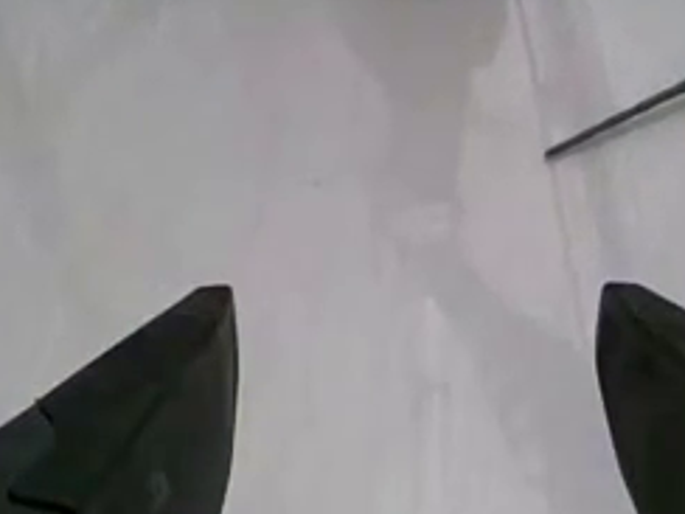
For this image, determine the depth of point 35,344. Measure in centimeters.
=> 38.7 centimeters
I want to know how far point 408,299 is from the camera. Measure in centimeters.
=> 39.6 centimeters
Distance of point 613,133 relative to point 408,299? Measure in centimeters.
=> 14.3 centimeters
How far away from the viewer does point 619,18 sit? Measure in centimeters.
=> 49.9 centimeters
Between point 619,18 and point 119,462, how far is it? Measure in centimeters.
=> 48.9 centimeters
